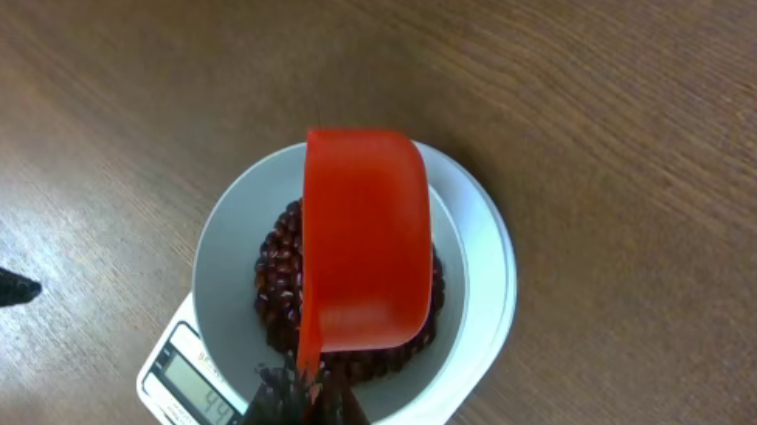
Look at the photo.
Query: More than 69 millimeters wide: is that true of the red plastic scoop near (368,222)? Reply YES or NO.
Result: NO
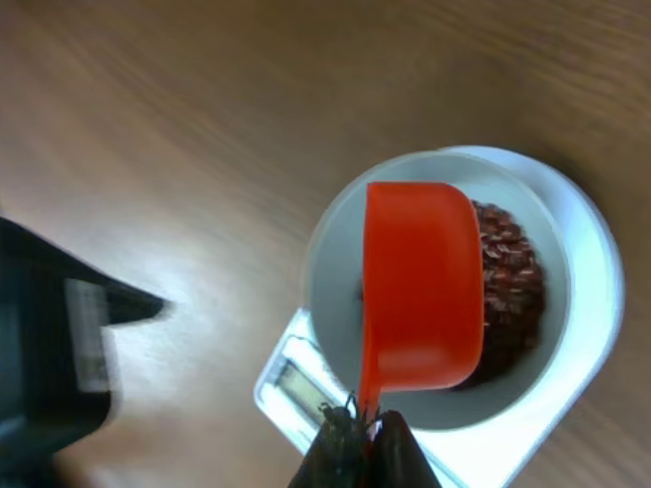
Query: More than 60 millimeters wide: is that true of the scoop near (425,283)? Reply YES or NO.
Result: NO
